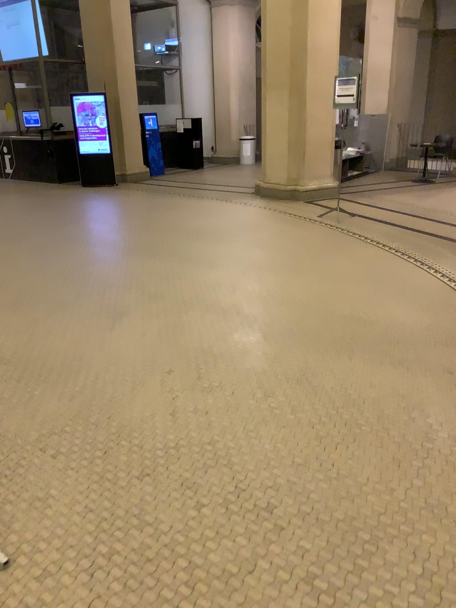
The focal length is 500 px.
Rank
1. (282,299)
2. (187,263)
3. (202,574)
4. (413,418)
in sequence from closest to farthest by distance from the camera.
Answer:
(202,574)
(413,418)
(282,299)
(187,263)

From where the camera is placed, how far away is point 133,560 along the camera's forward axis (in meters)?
1.76

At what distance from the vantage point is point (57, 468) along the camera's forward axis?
7.31ft

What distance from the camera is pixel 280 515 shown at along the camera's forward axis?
194 centimetres

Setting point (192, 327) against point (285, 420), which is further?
point (192, 327)

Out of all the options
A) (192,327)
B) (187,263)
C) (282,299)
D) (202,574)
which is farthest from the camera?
(187,263)

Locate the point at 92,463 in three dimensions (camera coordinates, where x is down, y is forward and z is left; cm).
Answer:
(74, 225, 60)

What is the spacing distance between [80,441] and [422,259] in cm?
379

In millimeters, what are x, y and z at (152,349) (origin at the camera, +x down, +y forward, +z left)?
(342, 3328, 495)

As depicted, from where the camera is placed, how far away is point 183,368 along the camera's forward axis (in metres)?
3.08

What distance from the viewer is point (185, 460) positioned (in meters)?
2.26

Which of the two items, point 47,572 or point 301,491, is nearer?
point 47,572

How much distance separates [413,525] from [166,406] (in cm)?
133

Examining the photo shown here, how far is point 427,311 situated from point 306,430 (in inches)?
71.0

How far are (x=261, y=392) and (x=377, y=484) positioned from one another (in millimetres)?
872

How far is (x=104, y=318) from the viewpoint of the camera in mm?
3824

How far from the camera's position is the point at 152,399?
2.76 meters

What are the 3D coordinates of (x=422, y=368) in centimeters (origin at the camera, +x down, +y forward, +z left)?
(42, 299, -116)

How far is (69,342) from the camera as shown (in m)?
3.45

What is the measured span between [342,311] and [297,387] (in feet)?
3.79

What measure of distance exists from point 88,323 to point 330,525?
95.7 inches

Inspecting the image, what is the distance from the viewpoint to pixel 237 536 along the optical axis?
1847mm
